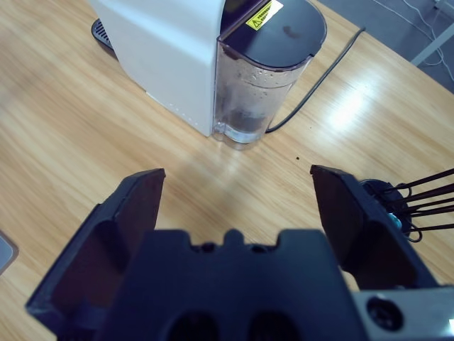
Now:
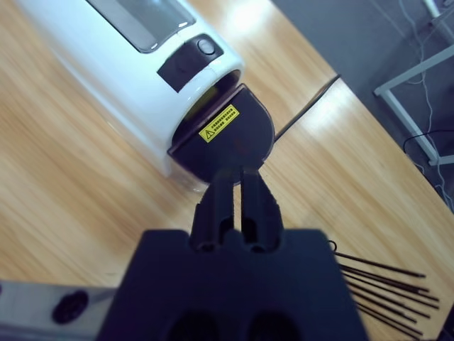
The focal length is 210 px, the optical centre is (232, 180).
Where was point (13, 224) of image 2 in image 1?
[62, 193]
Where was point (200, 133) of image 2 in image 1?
[247, 22]
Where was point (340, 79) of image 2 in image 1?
[365, 33]
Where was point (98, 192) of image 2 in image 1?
[142, 156]
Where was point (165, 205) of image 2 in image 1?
[210, 164]
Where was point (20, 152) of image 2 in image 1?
[68, 126]
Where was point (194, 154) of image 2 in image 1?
[245, 41]
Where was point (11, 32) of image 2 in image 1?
[53, 30]
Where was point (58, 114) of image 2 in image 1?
[100, 90]
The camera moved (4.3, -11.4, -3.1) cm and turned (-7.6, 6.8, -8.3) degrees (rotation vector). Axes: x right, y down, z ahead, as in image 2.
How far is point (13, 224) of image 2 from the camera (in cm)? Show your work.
Same point in image 1: (62, 193)
Lens distortion: too large to triangulate
Depth by eye ~ 28.0 cm
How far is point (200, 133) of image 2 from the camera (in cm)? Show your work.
Same point in image 1: (247, 22)
Lens distortion: small
Corrected for the turn = (247, 22) rotated by (7.6, -6.8, 8.3) degrees = (250, -22)
Disparity in y = -22 - 133 = -155 px
Pixels from centre = -22 - 180 = -202 px
Depth = (focal length * move down - pixels from centre * move ahead) / disparity = (210 * (-11.4) - (-202) * (-3.1)) / (-155) = (-2394 - 626.2) / (-155) = -3020.2 / (-155) = 19.5 cm
